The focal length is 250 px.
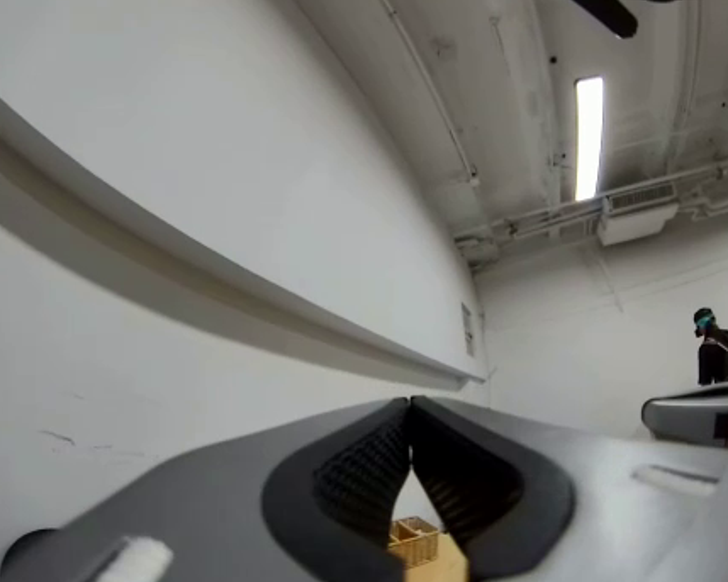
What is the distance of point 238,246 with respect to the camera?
64.2 cm

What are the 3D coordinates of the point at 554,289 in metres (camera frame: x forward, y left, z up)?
(2.839, -2.508, -0.005)

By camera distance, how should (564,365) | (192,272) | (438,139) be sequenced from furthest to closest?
1. (564,365)
2. (438,139)
3. (192,272)

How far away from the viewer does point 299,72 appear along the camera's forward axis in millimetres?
980

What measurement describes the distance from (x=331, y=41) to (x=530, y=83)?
1.50 meters

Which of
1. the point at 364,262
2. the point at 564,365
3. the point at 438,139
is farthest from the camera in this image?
the point at 564,365

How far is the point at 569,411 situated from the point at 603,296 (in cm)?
151.7

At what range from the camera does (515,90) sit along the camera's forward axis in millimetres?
1470

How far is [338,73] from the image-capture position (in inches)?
51.45

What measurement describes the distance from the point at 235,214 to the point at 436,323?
4.914ft

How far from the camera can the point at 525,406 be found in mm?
2564

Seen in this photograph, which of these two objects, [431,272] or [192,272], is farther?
[431,272]

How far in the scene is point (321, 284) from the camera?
0.88 m

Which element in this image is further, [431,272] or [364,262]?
[431,272]

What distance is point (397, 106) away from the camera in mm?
1606

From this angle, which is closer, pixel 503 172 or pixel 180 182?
pixel 180 182

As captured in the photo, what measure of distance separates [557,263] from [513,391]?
1.84m

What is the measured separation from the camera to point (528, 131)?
1.75 m

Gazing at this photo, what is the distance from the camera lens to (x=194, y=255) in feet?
2.03

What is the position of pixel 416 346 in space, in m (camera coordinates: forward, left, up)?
(1.404, -0.292, -0.319)

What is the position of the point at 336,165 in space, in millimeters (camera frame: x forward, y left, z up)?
(1115, 137, 582)

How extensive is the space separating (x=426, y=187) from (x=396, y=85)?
961 mm

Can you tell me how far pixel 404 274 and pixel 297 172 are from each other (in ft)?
2.79
